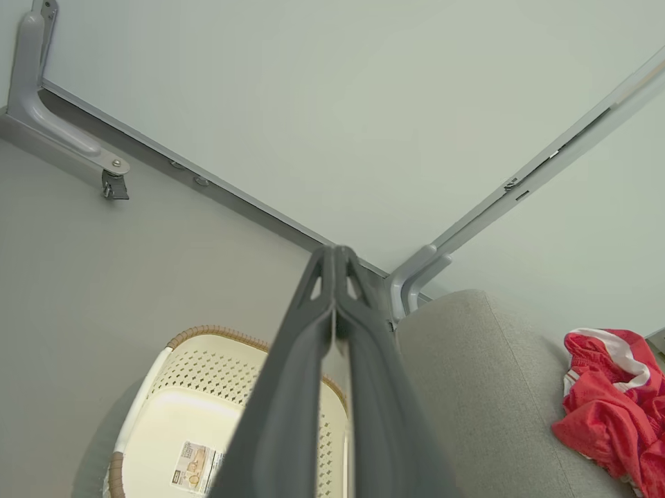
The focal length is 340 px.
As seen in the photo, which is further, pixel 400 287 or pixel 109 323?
pixel 400 287

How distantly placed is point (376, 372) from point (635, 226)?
1.181m

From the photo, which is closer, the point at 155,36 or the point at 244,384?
the point at 244,384

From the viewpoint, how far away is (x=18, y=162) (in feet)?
1.876

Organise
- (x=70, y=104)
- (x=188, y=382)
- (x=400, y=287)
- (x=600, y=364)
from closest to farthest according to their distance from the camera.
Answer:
(x=188, y=382) → (x=600, y=364) → (x=70, y=104) → (x=400, y=287)

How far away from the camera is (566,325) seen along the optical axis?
1.201 m

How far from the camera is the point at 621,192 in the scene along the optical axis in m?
0.843

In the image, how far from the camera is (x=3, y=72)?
0.472 meters

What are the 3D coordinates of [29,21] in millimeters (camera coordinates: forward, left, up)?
(444, 439, 331)

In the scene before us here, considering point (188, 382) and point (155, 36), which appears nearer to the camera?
point (188, 382)

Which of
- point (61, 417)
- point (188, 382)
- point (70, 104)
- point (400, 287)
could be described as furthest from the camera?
point (400, 287)

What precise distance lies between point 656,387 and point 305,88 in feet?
2.503

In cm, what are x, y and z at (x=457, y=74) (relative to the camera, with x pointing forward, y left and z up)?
(65.3, -24.4, 34.1)

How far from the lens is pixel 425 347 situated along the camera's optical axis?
68.9 cm

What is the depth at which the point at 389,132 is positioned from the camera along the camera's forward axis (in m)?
0.725

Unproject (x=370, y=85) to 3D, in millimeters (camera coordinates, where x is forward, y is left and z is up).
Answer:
(660, -76, 323)

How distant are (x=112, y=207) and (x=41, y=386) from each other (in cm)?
34.9

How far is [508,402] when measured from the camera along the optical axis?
52.8cm

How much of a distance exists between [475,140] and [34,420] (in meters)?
0.888

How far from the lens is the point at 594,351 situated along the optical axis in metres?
0.575

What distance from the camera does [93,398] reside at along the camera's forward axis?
446 mm

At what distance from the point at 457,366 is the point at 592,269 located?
70.9 centimetres
